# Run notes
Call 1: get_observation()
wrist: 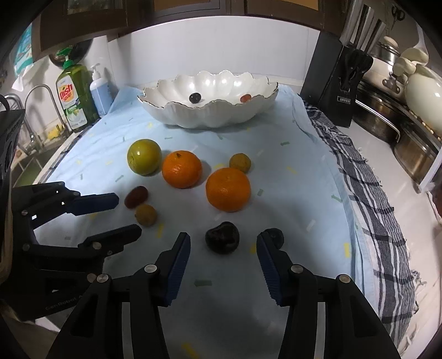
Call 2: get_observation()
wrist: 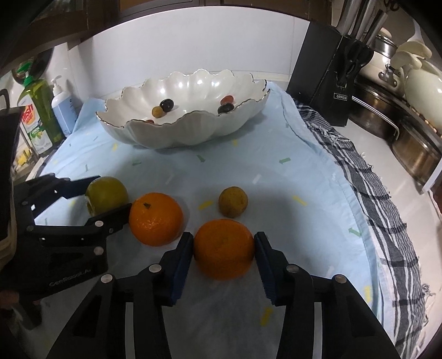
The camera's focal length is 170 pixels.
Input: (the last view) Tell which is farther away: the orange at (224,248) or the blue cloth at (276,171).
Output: the blue cloth
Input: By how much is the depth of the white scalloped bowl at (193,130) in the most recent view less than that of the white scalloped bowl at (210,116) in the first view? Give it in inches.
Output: 2.4 inches
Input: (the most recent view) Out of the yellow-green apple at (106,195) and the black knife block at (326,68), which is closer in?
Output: the yellow-green apple
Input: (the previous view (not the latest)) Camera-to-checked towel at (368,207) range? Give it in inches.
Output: approx. 6.4 inches
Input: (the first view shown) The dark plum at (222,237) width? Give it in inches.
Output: approx. 1.1 inches
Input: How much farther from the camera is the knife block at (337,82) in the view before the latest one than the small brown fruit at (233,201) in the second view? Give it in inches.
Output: 4.2 inches
